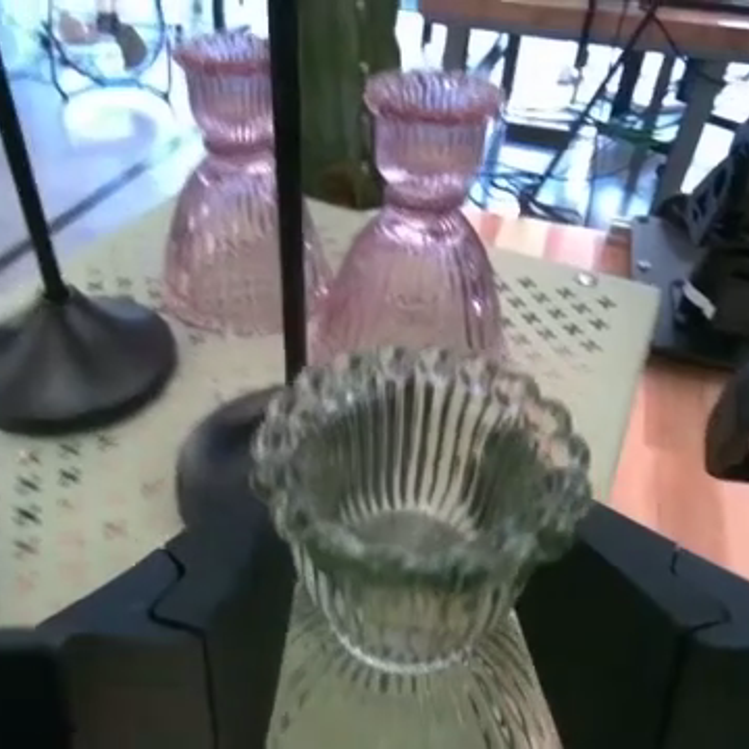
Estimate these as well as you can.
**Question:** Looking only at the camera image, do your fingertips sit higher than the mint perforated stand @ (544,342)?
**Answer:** no

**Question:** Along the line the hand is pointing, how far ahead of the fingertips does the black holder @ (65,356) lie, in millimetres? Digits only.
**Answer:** 103

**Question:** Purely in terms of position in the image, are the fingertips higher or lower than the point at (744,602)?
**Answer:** higher

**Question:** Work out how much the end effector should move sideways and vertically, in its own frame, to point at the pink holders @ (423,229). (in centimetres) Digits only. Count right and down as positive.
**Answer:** [1.4, -2.9]

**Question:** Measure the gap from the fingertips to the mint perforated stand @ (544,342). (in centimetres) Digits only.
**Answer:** 15.9

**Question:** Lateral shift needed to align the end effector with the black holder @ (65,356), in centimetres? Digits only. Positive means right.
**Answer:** -9.6

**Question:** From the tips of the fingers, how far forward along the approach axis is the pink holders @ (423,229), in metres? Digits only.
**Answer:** 0.110

